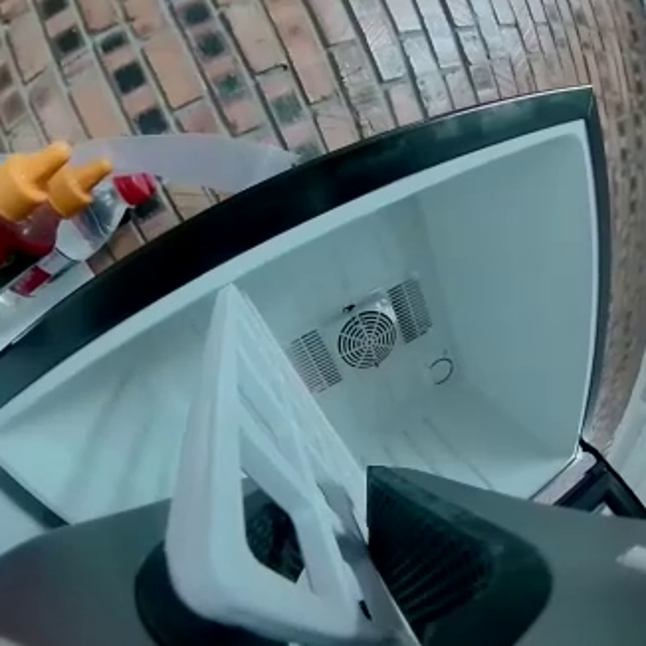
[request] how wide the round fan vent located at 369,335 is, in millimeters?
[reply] It measures about 83 mm.
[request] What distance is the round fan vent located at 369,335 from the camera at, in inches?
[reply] 14.9 in or so.
